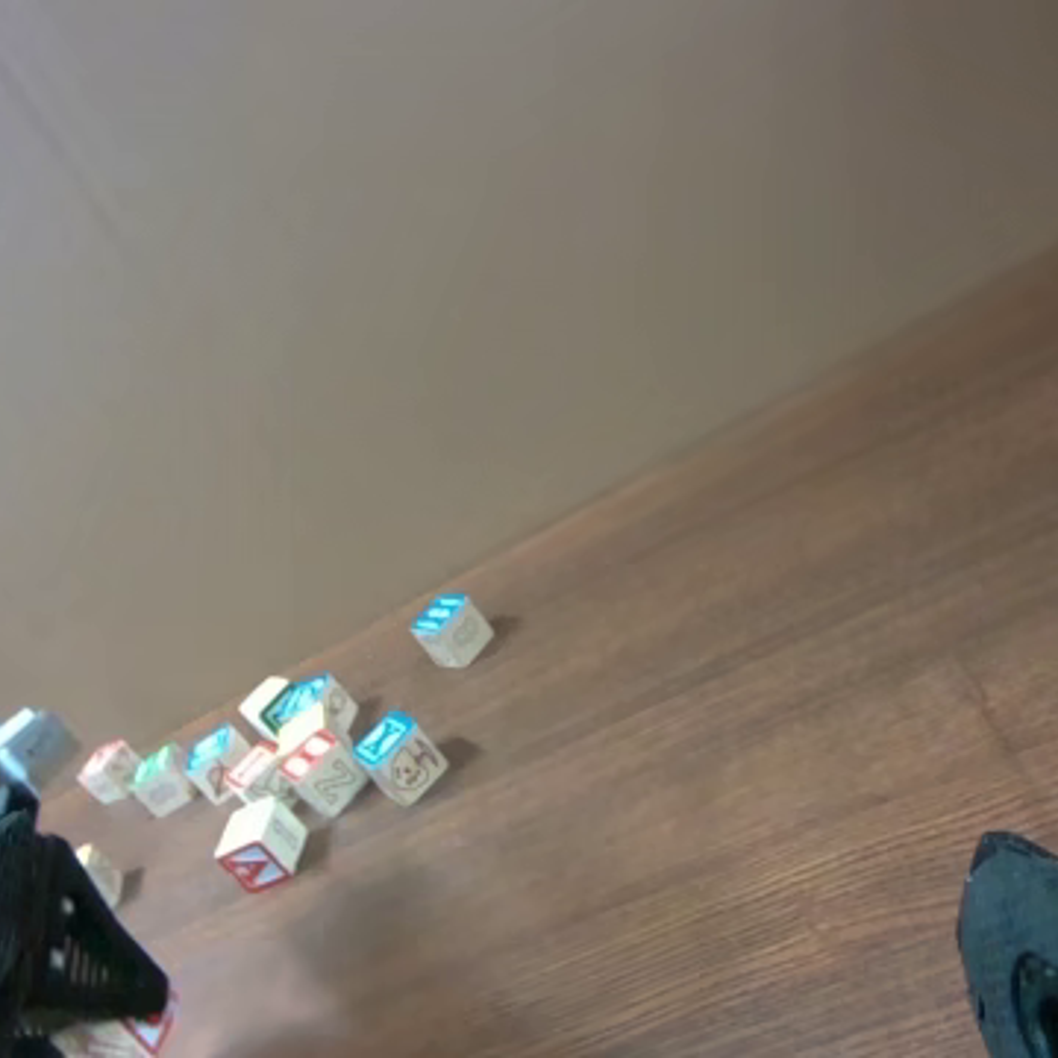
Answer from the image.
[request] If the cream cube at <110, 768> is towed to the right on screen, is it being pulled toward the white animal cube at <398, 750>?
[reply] yes
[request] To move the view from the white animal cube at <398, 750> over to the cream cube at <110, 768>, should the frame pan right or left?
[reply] left
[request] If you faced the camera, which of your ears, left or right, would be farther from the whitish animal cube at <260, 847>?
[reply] left
